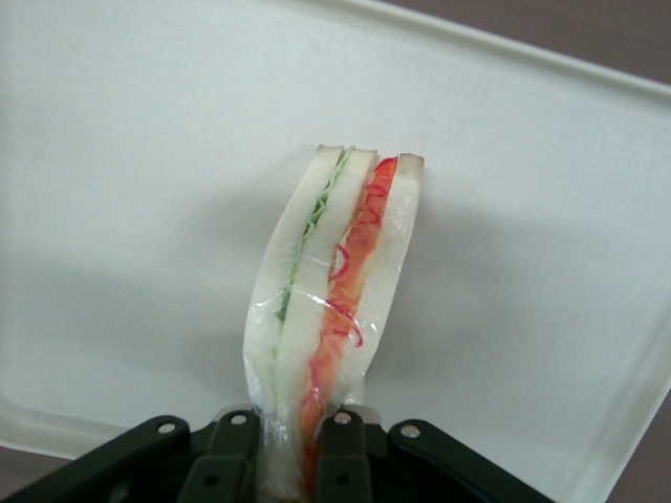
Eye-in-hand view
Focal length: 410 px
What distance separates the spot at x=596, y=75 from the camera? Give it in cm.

About 18.1 cm.

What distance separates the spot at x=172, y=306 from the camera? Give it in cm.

About 21.5 cm.

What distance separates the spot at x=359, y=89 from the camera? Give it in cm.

About 18.3 cm.

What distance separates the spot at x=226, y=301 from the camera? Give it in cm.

About 21.4 cm.

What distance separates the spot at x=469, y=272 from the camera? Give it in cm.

About 20.8 cm.

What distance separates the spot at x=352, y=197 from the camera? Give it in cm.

About 15.2 cm.

